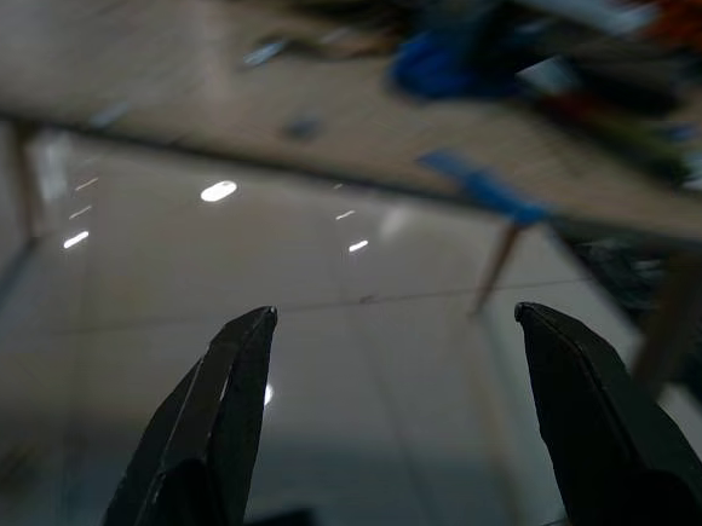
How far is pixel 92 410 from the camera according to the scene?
81.6 cm

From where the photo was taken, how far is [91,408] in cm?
81.7

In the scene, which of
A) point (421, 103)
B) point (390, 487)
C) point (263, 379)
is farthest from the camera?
point (390, 487)

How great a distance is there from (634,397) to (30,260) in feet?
3.463

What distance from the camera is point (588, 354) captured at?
81mm

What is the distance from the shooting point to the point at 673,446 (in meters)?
0.067

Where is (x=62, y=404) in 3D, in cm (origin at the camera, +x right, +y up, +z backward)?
(-47.0, -23.0, -81.6)

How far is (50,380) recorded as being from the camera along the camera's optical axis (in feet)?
2.702

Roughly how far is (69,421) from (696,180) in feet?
2.940

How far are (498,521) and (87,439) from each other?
67.1 centimetres

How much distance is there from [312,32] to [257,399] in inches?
12.17

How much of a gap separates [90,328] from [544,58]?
2.683 feet

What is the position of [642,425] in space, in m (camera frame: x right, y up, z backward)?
(0.041, -0.023, -0.069)

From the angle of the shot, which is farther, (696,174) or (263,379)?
(696,174)

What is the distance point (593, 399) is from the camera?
0.249 feet

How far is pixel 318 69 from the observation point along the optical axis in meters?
0.303

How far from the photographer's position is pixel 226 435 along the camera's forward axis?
2.98 inches

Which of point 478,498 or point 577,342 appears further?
point 478,498

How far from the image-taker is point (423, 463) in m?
0.808

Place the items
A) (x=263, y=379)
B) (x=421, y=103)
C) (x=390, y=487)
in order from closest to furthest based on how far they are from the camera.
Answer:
(x=263, y=379) < (x=421, y=103) < (x=390, y=487)

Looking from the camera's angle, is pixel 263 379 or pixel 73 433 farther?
pixel 73 433

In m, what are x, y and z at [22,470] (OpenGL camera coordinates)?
(-0.519, -0.329, -0.797)

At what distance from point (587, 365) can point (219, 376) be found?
2.35 inches
